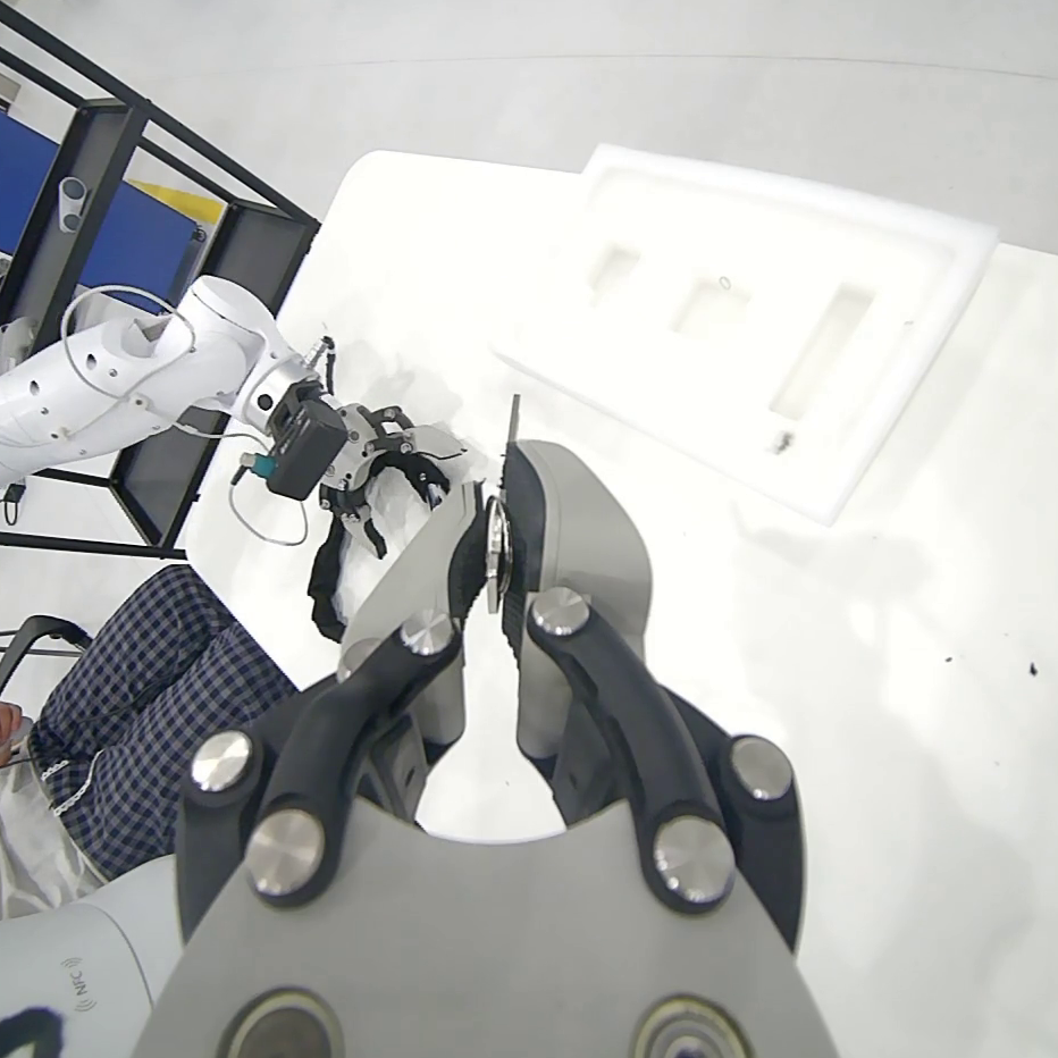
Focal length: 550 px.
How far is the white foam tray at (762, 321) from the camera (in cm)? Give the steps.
Real span ≈ 21.1 cm
Edge pixels: (667, 443), (802, 180)
Span in the image = √((802 − 667)² + (443 − 180)²) = 296 px
Distance = focal length × real span ÷ span in the image = 550 × 21.1 ÷ 296 = 39.2 cm
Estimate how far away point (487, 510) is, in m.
0.121
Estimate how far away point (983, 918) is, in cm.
27.8
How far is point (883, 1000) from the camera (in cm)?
29.3
